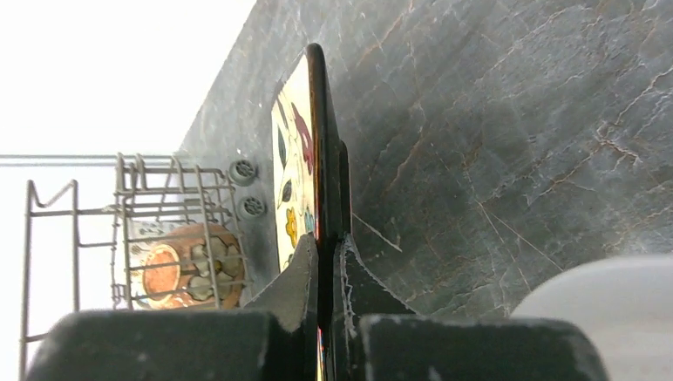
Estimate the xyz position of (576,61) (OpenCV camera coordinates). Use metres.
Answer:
(0.108, -0.058, 0.171)

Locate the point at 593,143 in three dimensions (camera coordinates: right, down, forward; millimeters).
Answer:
(113, -21, 166)

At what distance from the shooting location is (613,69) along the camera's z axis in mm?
160

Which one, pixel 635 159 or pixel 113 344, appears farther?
pixel 635 159

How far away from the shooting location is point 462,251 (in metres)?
0.227

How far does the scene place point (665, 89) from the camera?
146 mm

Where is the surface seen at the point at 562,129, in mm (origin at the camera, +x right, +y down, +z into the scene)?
(106, -28, 177)

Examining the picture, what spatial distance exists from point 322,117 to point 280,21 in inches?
12.98

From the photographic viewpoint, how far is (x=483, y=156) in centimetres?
21.3

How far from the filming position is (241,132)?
532mm

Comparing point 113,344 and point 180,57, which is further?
point 180,57

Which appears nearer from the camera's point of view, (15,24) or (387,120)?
(387,120)

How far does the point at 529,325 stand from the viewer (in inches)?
1.34

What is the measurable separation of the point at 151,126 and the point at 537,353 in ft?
2.990

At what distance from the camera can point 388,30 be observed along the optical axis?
10.74 inches

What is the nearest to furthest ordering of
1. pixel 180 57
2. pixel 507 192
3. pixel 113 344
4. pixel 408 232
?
1. pixel 113 344
2. pixel 507 192
3. pixel 408 232
4. pixel 180 57

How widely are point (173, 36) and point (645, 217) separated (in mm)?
593

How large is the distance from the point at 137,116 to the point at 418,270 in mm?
721

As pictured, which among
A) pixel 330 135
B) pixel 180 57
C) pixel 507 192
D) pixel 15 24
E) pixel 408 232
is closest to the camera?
pixel 330 135

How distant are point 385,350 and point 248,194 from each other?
1.619 feet

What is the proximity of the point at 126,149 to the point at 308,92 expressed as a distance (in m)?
0.939

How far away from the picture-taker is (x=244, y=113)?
0.516 meters

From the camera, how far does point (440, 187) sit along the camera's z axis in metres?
0.238
